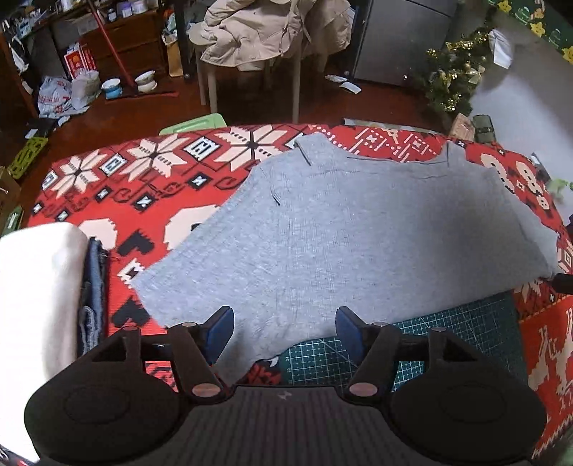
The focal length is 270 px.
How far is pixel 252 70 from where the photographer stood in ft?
4.373

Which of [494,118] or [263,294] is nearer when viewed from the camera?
[263,294]

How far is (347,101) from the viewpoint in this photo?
4.050ft

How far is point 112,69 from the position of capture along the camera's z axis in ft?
3.728

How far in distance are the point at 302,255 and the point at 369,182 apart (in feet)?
0.405

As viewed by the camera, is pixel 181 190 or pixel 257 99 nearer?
pixel 181 190

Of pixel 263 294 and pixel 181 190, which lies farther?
pixel 181 190

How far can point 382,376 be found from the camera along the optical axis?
0.218 feet

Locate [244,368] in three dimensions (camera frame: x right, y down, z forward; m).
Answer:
(-0.034, 0.097, 0.202)

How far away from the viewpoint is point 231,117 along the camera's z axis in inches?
43.80

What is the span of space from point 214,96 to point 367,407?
3.358ft

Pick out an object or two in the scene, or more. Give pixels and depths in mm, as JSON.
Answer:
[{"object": "red patterned tablecloth", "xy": [143, 179], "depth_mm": 284}, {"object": "grey shirt", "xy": [358, 236], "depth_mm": 263}]

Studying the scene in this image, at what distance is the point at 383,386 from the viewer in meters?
0.062

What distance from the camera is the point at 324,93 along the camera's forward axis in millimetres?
1250

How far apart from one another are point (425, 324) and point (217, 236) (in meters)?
0.221

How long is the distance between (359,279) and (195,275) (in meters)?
0.152

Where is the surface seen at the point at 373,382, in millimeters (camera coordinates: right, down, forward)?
(24, 36, 64)

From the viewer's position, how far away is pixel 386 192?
289 mm
